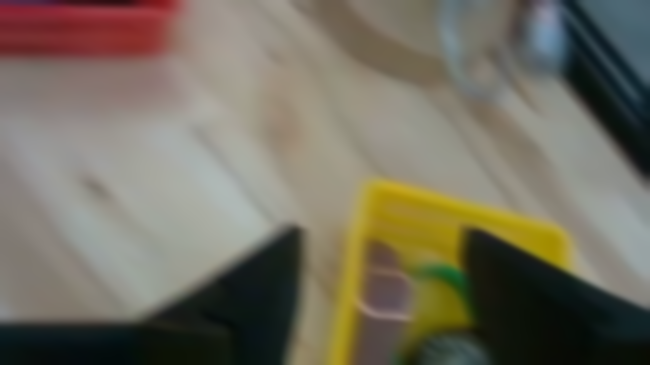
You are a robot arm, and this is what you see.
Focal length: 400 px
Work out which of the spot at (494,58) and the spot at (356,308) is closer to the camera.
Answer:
the spot at (356,308)
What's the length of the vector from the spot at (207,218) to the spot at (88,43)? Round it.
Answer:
roughly 4 in
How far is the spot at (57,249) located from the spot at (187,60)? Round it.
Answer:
roughly 5 in
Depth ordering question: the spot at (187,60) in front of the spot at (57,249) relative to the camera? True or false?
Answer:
false
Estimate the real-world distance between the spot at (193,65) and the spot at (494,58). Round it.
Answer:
roughly 8 in
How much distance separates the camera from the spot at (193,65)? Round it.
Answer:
roughly 9 in
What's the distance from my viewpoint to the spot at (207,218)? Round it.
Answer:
roughly 8 in
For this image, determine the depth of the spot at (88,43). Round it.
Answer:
roughly 8 in
